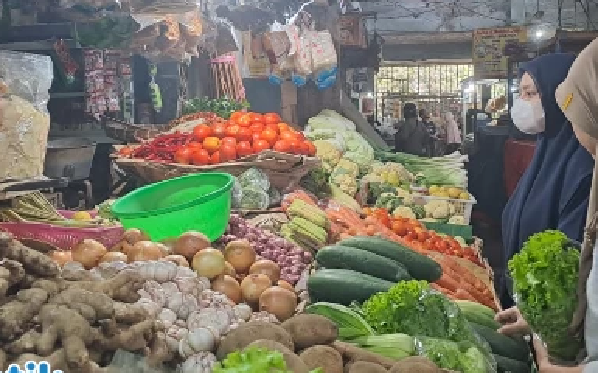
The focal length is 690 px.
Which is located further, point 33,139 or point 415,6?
point 415,6

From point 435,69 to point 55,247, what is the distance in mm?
27754

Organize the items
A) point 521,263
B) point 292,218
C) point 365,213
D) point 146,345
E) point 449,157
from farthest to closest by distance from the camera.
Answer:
point 449,157 > point 365,213 > point 292,218 > point 521,263 > point 146,345

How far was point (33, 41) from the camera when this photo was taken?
20.5ft

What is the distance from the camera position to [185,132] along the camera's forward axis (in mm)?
5687

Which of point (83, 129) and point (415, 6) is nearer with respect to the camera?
point (83, 129)

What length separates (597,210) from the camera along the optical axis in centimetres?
206

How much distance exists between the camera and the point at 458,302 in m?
3.43

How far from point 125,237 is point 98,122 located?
4688mm

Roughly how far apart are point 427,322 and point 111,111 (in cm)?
524

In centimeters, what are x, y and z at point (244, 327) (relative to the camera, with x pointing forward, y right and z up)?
(217, -17, -43)

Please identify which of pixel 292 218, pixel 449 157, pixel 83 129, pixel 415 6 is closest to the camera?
pixel 292 218

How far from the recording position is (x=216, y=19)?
24.0 ft

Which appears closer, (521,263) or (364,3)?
(521,263)

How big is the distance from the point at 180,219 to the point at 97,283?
1329 millimetres

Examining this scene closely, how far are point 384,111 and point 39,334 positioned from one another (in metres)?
27.6

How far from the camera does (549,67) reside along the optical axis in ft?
11.8

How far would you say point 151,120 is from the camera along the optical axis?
8.86 m

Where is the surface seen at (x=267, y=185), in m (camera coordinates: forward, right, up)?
(4.71, -0.21, 0.01)

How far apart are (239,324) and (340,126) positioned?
7066 millimetres

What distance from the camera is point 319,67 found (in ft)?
26.9

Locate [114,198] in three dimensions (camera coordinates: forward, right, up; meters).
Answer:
(5.19, -1.37, -0.08)

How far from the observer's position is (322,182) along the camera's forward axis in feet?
19.0
